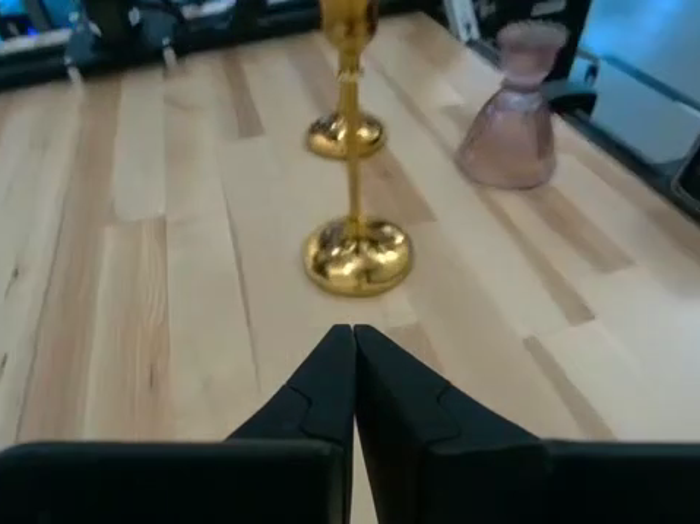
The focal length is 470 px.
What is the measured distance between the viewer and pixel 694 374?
23.7 cm

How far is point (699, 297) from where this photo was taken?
0.885 feet

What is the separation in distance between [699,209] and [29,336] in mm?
412

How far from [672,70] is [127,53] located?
7.717ft

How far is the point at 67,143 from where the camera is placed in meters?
0.427

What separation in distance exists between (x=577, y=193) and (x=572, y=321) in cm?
11.6

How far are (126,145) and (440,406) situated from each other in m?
0.432

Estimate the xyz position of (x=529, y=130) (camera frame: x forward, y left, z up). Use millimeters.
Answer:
(330, -120, 89)

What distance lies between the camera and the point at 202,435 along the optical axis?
0.221 m

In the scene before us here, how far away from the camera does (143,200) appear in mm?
357

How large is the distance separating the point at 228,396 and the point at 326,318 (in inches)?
2.71

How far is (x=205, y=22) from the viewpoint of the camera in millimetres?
568

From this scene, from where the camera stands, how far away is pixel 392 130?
411 millimetres

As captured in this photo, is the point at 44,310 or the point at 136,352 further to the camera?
the point at 44,310

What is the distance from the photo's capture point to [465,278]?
0.287 meters

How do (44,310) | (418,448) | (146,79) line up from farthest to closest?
(146,79)
(44,310)
(418,448)

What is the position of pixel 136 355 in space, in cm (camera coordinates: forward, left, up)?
(25.5, 12.0, -5.2)

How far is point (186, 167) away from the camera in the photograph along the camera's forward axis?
387 millimetres

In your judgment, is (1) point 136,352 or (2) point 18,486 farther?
(1) point 136,352

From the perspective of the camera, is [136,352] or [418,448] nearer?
[418,448]

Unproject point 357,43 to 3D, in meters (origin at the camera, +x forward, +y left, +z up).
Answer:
(0.201, -0.003, 0.092)

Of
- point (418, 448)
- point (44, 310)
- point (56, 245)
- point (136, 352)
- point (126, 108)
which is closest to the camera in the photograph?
point (418, 448)

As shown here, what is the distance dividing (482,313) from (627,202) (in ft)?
0.472
